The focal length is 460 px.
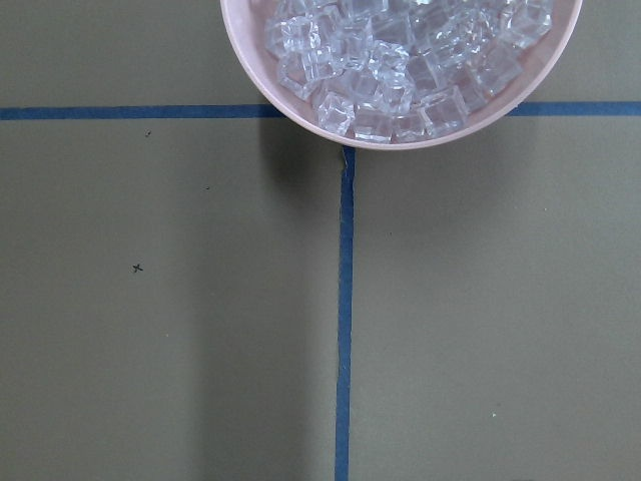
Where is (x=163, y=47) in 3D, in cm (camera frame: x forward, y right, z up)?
(37.1, -12.7, 15.3)

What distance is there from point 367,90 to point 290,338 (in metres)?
0.192

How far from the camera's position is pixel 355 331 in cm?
35.8

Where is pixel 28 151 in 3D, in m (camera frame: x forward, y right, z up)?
(0.382, -0.242, 0.072)

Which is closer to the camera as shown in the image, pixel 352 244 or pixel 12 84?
pixel 352 244

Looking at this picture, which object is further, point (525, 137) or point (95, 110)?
point (95, 110)

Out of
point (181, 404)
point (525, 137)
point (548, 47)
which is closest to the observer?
point (548, 47)

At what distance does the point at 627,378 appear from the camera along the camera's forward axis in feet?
1.116

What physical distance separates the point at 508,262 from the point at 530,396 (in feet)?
0.334

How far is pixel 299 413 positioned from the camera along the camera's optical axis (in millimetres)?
362

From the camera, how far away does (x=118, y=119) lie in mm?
374

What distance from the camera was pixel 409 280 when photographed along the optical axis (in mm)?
354

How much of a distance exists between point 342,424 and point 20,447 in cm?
26.9

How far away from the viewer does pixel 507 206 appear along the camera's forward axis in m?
0.347

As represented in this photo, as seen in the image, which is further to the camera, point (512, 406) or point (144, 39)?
point (144, 39)

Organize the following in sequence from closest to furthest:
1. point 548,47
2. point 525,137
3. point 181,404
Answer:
point 548,47 < point 525,137 < point 181,404

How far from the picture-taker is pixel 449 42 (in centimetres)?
29.0

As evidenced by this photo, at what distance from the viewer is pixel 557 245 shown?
344mm

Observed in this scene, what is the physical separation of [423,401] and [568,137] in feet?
0.739

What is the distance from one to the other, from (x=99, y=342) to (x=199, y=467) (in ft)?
0.424

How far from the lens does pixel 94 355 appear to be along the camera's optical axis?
0.377m

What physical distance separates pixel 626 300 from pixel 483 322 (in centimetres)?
10.5

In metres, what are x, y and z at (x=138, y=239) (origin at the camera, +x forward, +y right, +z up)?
(0.373, -0.148, -0.001)
